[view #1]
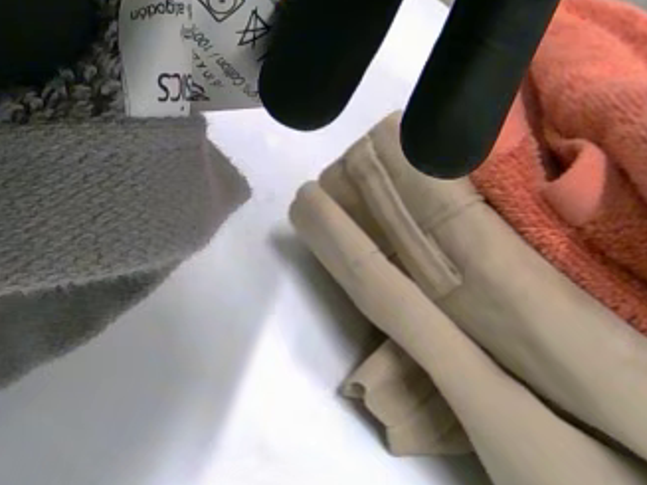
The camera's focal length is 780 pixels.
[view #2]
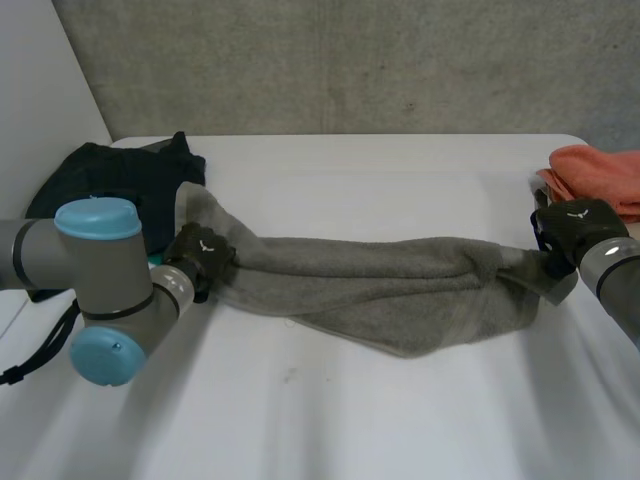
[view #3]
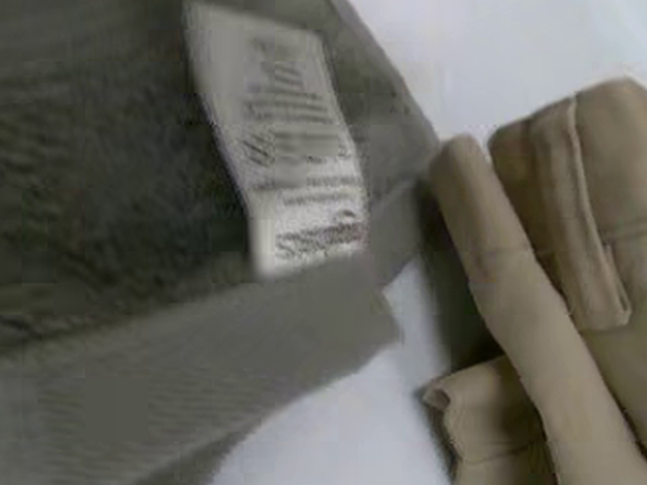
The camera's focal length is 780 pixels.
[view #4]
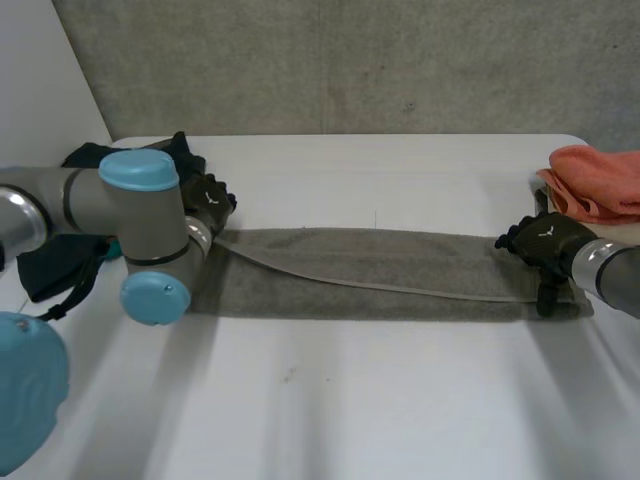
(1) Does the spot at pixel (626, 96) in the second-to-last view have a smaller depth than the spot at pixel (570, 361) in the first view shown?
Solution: Yes
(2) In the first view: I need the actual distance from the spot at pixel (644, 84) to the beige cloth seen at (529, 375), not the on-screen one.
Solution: 3.9in
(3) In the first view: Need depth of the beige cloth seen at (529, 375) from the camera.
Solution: 9.5in
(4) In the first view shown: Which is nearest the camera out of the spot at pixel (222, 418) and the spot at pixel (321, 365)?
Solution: The spot at pixel (222, 418)
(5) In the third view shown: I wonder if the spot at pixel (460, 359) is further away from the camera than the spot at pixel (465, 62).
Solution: No
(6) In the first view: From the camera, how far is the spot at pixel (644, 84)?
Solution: 10.2in
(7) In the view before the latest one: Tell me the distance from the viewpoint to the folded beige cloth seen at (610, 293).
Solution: 7.4in
